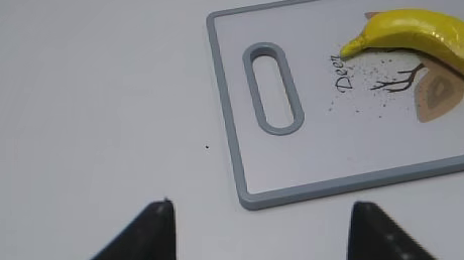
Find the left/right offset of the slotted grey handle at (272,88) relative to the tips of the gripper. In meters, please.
Roughly 0.014 m to the right.
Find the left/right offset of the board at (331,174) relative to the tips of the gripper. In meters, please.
About 0.057 m to the right.
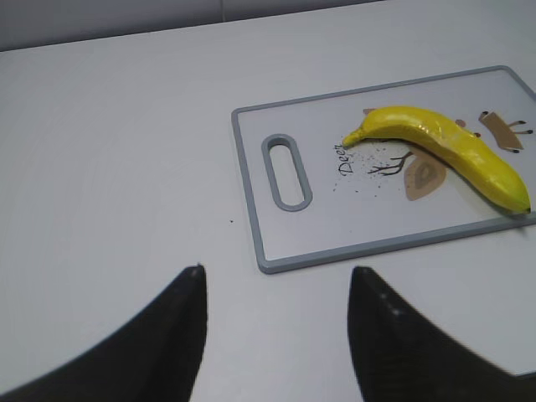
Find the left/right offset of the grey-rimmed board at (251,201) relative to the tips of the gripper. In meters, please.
Roughly 0.023 m to the left.
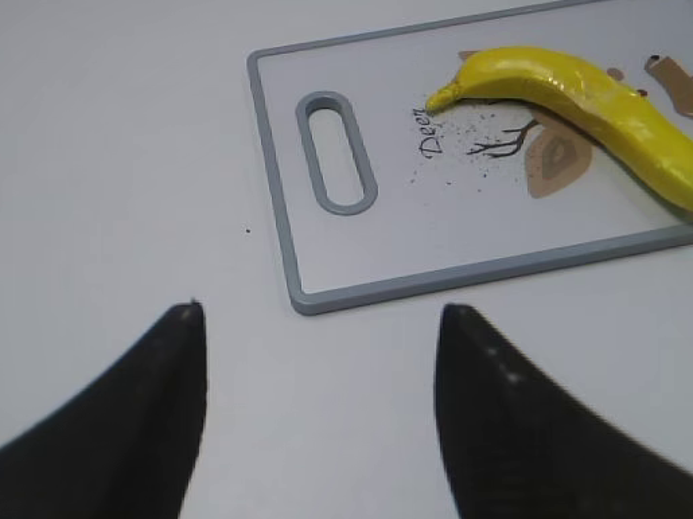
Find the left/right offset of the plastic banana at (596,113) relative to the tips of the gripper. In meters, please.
Roughly 0.177 m to the right.
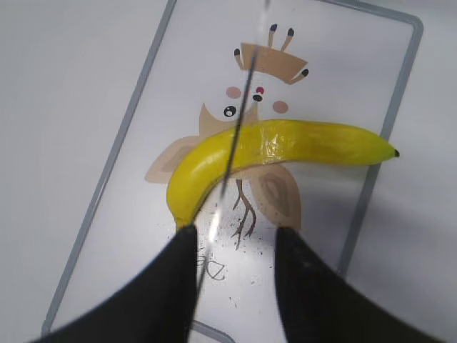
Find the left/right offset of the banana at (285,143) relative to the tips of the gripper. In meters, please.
Roughly 0.039 m to the right.
